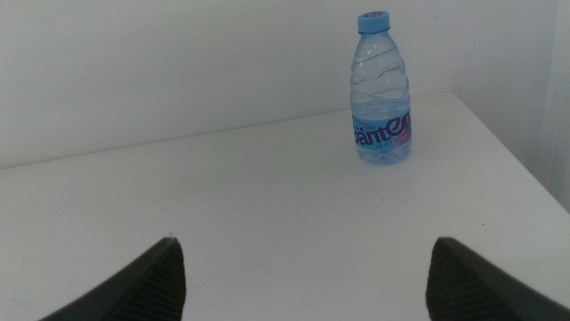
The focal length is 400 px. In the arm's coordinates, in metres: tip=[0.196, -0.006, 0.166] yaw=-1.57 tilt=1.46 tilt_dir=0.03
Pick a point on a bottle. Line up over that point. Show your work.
Bottle: at (378, 79)
Spot straight below the gripper: below the picture
Offset right in the picture ≈ 0.083 m
Offset up in the picture ≈ 0.329 m
Picture right, in the arm's axes = (cos(yaw), sin(yaw)) = (cos(-1.57), sin(-1.57)) = (0.001, -1.000)
Picture up, in the arm's axes = (-sin(yaw), cos(yaw)) = (1.000, 0.001)
Move = offset right · picture right + offset up · picture up = 0.083 · (0.001, -1.000) + 0.329 · (1.000, 0.001) = (0.329, -0.083) m
New position = tip + move = (0.196, -0.006) + (0.329, -0.083) = (0.525, -0.089) m
Distance to move = √(0.329² + (-0.083)²) = 0.339 m
Lined up to begin with (within 0.02 m)? 0.339 ≥ 0.02, so no
